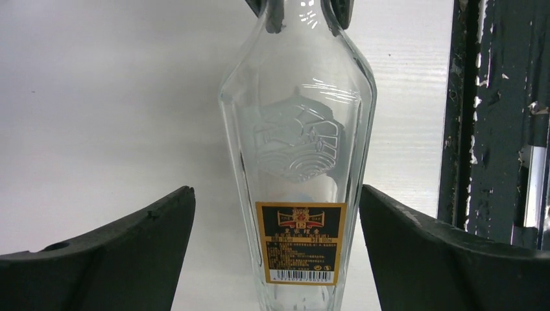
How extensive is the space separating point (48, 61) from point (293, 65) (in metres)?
0.275

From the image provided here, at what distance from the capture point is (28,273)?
5.0cm

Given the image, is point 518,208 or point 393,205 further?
point 518,208

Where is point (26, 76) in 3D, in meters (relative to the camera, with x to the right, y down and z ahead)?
(-0.243, -0.077, 0.267)

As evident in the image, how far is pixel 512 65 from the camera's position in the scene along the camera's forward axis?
0.228 meters

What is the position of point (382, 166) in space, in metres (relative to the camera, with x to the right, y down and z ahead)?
(0.091, 0.009, 0.247)

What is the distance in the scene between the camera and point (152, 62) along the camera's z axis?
255 mm

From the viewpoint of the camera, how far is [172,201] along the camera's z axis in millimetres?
118

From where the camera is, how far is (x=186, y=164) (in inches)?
10.28

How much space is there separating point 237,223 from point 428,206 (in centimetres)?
17.3

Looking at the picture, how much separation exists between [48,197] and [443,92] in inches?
15.13

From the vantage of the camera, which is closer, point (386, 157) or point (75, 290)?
point (75, 290)

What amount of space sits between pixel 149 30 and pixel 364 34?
19.2 centimetres

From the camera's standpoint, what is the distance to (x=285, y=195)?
0.420 ft

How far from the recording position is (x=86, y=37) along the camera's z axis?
0.259 metres

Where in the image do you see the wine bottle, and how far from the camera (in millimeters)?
(298, 148), 118 millimeters

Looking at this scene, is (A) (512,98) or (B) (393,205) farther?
(A) (512,98)

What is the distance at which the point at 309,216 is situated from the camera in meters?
0.132
